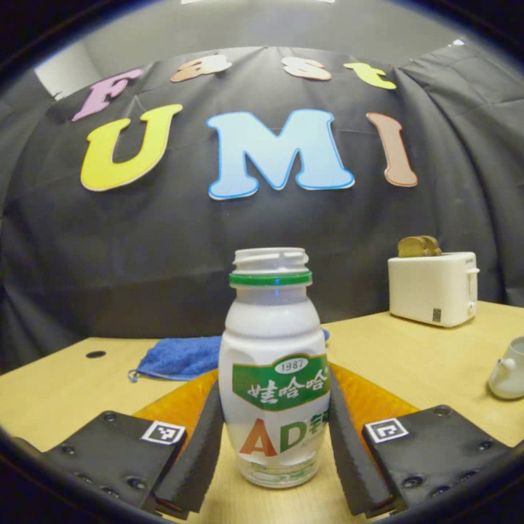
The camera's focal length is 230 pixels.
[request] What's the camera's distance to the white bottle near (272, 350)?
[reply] I'd estimate 9.1cm.
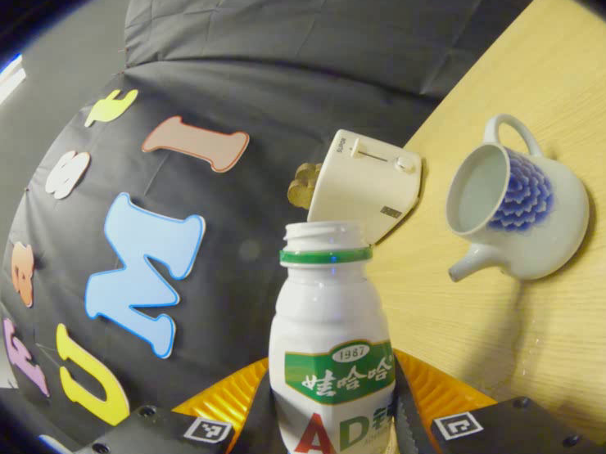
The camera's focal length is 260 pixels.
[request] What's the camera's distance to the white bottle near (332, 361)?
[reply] I'd estimate 8.9cm.
